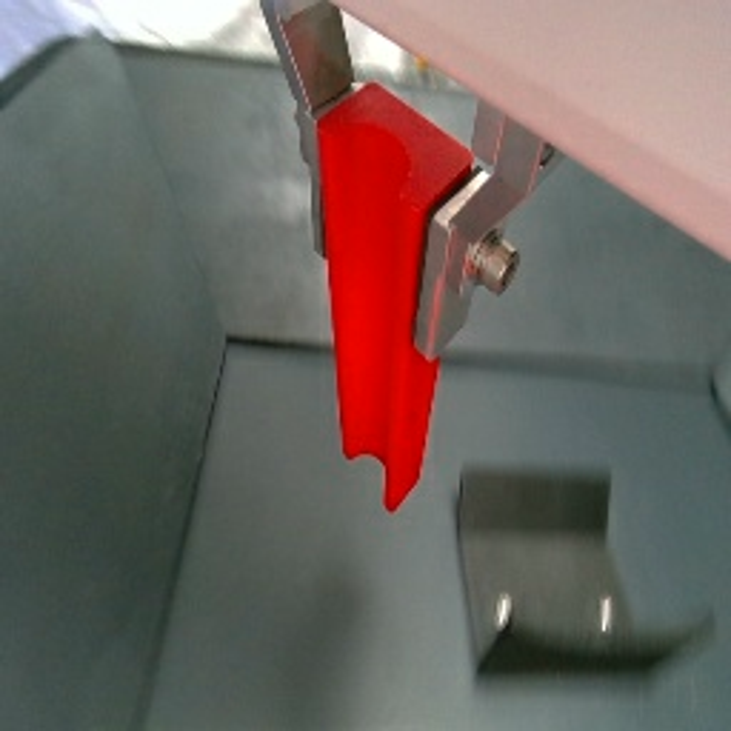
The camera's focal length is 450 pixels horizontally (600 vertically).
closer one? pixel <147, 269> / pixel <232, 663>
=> pixel <232, 663>
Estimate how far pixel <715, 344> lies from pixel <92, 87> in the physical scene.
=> about 0.631 metres
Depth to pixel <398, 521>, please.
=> about 0.350 metres
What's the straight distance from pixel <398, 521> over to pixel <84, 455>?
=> about 0.221 metres
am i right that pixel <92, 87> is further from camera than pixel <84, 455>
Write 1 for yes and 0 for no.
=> 1
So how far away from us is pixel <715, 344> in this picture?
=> about 0.467 metres
